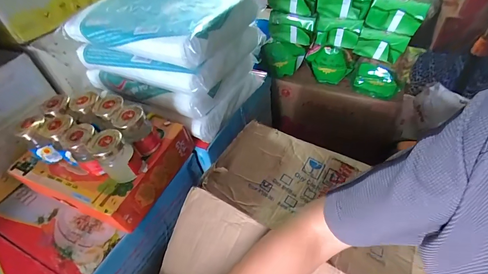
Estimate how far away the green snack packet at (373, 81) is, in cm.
69.2
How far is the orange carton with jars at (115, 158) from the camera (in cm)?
48.5
